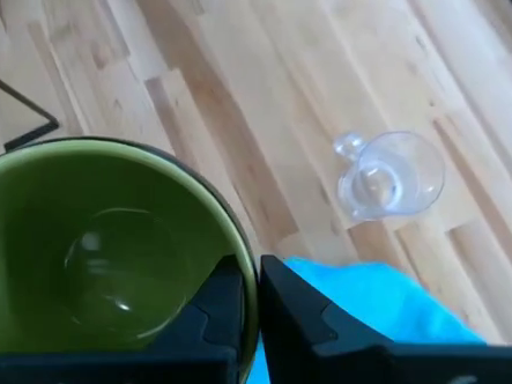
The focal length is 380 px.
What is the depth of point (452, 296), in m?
0.380
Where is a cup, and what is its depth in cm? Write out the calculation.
Location: (390, 184)
Endpoints: (339, 178), (444, 168)
Size in the image = sqrt((444 - 339)^2 + (178 - 168)^2) = 105 px
Real size: about 11.1 cm
Distance = focal length * real size / size in the image = 380 * 11.1 / 105 = 40.2 cm
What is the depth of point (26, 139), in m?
0.449
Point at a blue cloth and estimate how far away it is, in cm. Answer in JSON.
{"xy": [379, 295], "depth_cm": 35.9}
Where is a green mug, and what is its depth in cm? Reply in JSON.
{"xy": [64, 250], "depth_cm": 14.0}
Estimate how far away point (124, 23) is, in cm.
45.3
